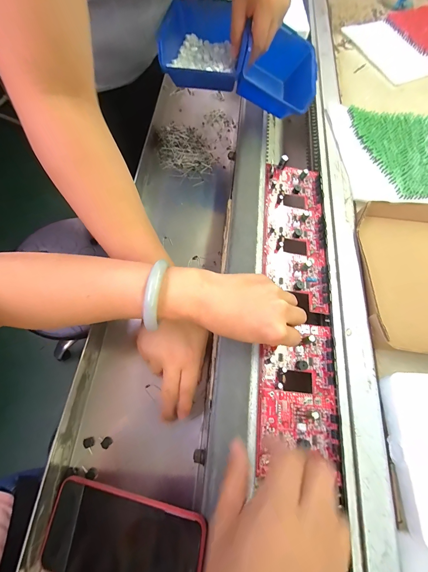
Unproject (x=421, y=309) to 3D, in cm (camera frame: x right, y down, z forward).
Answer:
(28.1, 3.2, 35.5)

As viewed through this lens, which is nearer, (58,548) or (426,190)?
(58,548)

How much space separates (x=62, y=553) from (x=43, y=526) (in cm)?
4.8

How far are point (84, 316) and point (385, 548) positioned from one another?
14.38 inches

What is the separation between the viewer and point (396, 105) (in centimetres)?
56.5

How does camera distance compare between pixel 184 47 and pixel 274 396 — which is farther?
pixel 184 47

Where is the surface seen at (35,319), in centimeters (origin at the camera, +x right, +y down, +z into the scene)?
(-16.0, 3.0, 23.5)

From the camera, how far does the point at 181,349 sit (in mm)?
295

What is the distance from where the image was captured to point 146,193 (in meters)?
0.46

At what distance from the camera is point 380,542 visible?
255 mm

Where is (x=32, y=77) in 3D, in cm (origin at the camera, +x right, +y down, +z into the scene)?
(-15.2, -17.5, 21.9)

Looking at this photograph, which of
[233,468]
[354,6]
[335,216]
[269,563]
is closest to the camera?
[269,563]

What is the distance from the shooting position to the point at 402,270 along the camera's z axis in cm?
37.8

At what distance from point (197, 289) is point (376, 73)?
0.71 metres

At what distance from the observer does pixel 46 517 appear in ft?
0.87

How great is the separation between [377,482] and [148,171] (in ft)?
1.76

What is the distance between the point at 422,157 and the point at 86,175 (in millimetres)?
558

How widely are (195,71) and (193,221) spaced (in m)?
0.21

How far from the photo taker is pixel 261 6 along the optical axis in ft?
1.10

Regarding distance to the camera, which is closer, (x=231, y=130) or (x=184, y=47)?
(x=184, y=47)

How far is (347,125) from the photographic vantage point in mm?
478

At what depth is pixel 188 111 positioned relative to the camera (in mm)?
544

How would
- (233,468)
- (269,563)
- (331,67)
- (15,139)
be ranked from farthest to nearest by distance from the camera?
(15,139) > (331,67) > (233,468) > (269,563)
